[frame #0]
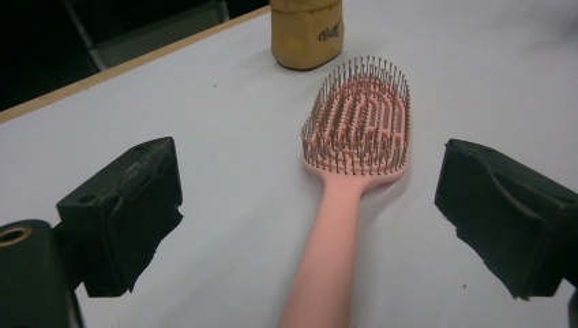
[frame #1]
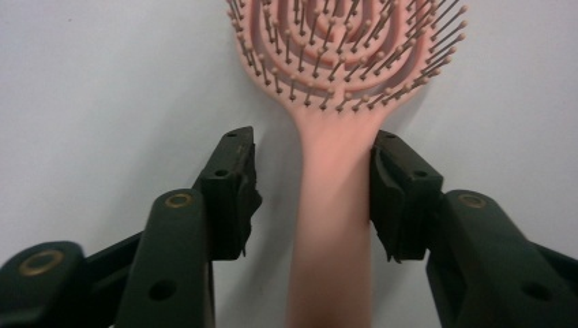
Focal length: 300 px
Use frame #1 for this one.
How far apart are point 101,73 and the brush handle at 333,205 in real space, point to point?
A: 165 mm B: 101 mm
B
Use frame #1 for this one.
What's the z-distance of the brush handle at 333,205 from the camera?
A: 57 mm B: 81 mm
B
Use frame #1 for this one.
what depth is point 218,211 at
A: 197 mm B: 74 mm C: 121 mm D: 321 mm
B
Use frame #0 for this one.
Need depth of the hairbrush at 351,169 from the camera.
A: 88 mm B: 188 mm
B
